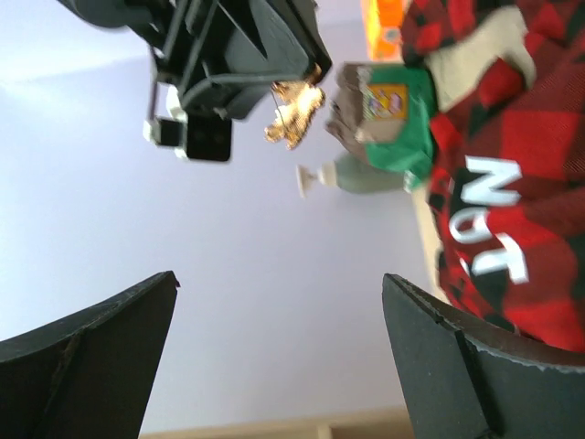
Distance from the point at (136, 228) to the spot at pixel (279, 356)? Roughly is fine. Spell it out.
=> Thirty-eight centimetres
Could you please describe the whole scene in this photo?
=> Two dark gripper fingers reach in from the bottom of the view, over a plain pale surface. Red and black checked fabric with white lettering lies on the right, near a green and brown packet and a greenish bottle-like object. At the top there is a black mechanical device with a small shiny golden piece by its tip.
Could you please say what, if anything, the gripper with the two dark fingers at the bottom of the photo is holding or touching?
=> Nothing; its fingers are open and empty.
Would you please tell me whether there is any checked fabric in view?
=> Yes, there is.
